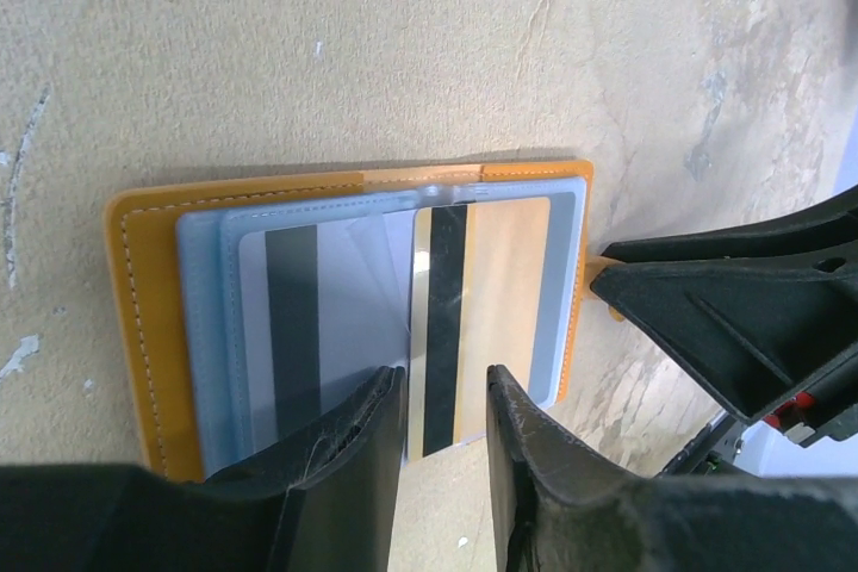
Operator: Does the extended centerline of the gripper come within 1 centimeter of the gold-brown credit card near 507,310? Return a boolean.
Robot: false
Operator: What side-to-side motion aligns the claw with the grey credit card near 259,346? Measure in cm. Reply in plain English.
Robot: Approximately 4.2 centimeters left.
Operator: how far is the gold-brown credit card near 507,310 in front of gripper along the direction its pointing
Measure in cm. Reply in plain English.
Robot: Approx. 3.5 centimeters.
